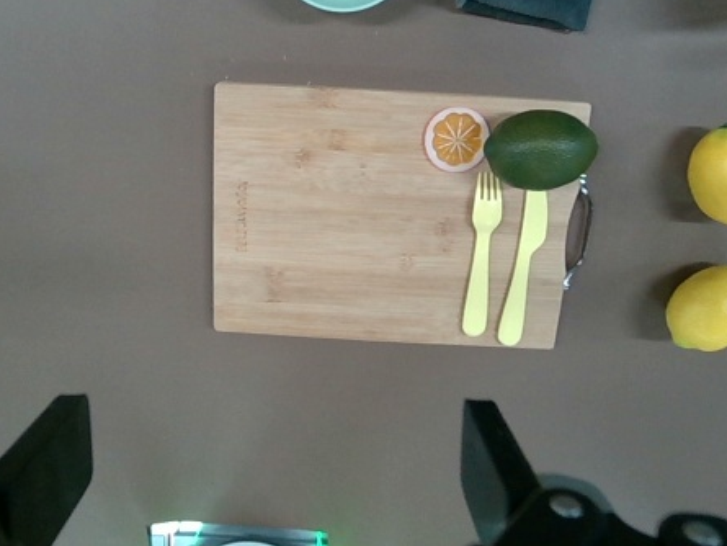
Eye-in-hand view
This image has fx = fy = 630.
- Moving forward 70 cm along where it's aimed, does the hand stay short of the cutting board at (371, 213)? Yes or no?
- no
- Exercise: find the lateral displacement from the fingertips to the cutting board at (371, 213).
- 0.058 m right
